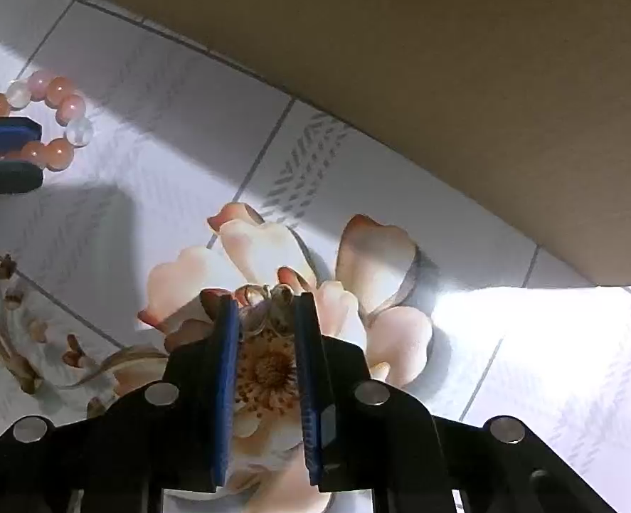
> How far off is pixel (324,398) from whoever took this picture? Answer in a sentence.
Seen from the camera, pixel (324,398) lies at a depth of 0.082 m.
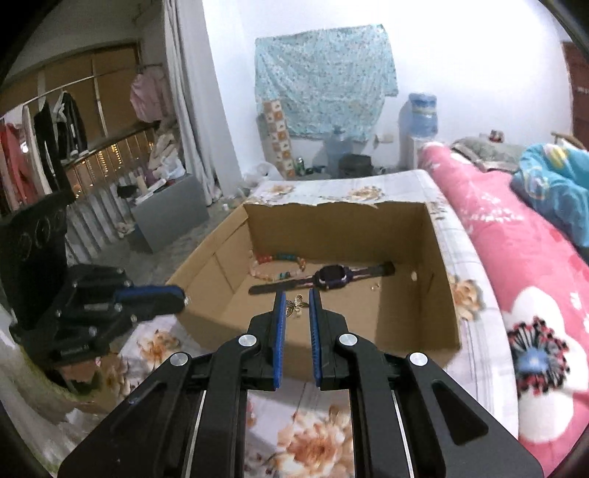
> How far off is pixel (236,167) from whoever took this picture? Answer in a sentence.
Seen from the camera, pixel (236,167) lies at a depth of 1.811 m.
